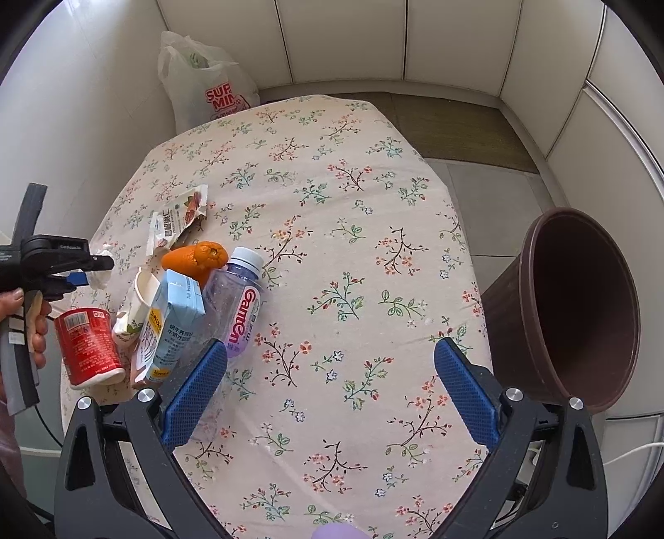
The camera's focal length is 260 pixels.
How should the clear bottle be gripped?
Gently, around its body, without crushing it.
Please compute the straight-line distance between the plastic bottle near x=239, y=303 and the white plastic shopping bag near x=207, y=87. Use cm.
Approx. 75.5 cm
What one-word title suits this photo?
Cleanup
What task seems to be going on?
Someone seems to be clearing trash off a table using handheld grippers.
